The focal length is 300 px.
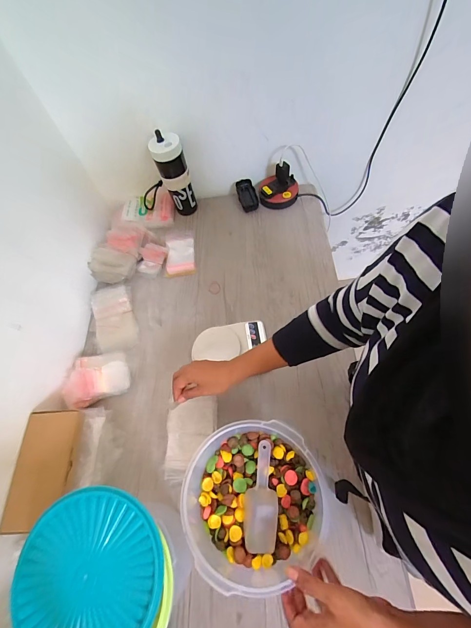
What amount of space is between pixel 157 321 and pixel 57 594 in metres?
0.527

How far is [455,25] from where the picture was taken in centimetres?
69.0

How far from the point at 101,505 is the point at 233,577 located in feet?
0.714

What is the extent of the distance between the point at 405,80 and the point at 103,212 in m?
0.974

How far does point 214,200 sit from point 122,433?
74.6 cm

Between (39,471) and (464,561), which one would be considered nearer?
(464,561)

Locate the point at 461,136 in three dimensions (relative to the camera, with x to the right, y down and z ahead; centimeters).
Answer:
(71.5, -56.1, 94.4)

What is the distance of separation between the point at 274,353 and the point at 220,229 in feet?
1.621

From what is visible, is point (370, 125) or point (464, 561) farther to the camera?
point (370, 125)

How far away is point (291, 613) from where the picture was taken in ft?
1.253

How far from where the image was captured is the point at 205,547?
45.5 cm

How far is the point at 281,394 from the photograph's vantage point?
0.677 meters

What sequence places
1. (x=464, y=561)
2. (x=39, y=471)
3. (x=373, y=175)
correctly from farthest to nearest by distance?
(x=373, y=175) > (x=39, y=471) > (x=464, y=561)

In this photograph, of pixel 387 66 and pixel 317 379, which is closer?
pixel 317 379

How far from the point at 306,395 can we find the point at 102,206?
2.818 ft

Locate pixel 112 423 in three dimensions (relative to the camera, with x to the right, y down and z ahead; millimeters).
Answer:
(-280, 250, 682)

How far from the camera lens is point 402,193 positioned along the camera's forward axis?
105.7 centimetres

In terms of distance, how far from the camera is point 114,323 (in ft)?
2.613

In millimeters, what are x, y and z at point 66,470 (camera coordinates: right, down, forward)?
(-324, 299, 570)

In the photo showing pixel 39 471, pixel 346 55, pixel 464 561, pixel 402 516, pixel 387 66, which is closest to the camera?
pixel 464 561

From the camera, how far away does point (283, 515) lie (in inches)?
18.53

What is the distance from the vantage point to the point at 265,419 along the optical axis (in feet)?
2.148

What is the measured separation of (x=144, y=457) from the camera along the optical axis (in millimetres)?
637
